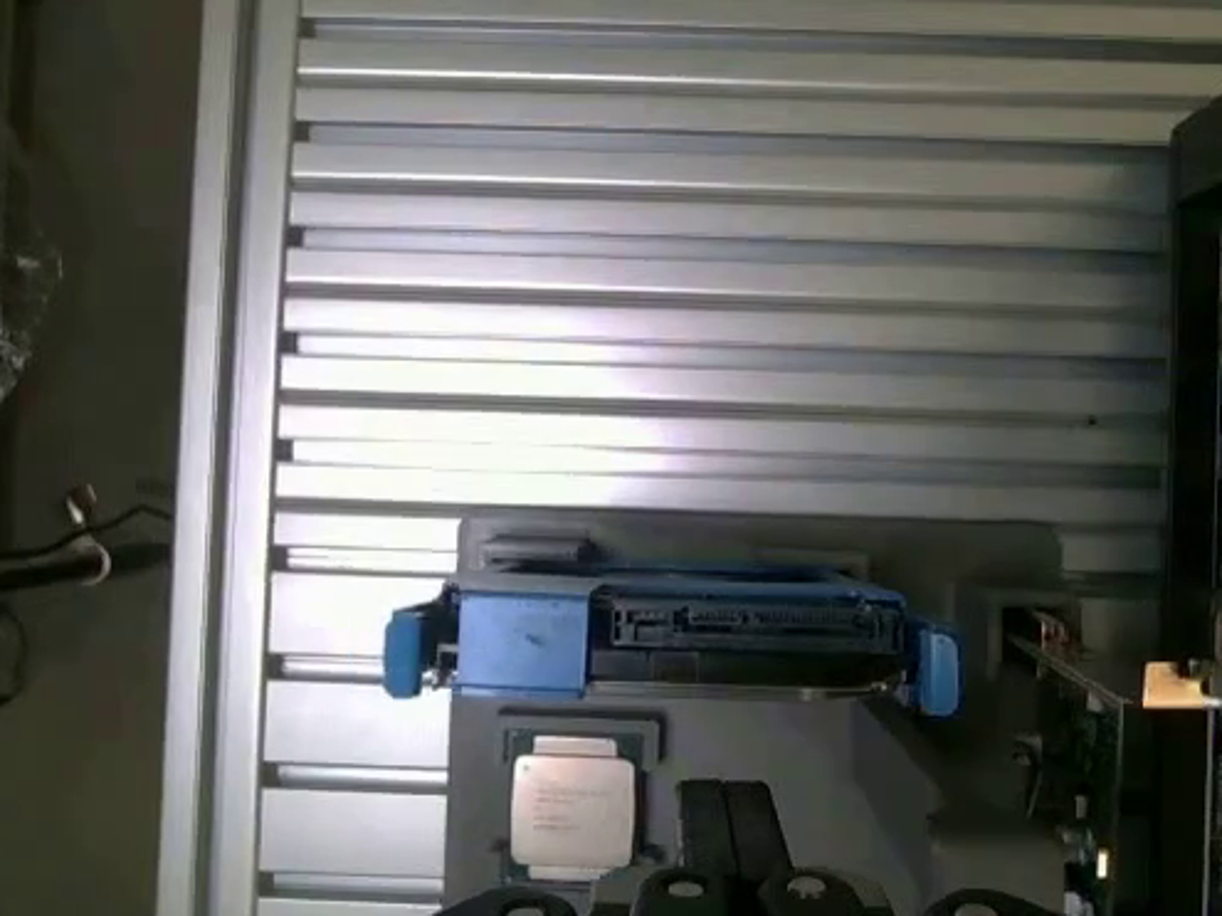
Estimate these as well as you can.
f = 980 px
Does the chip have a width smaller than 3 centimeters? No.
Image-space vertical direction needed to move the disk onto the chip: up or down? Down.
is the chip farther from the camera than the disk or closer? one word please Farther.
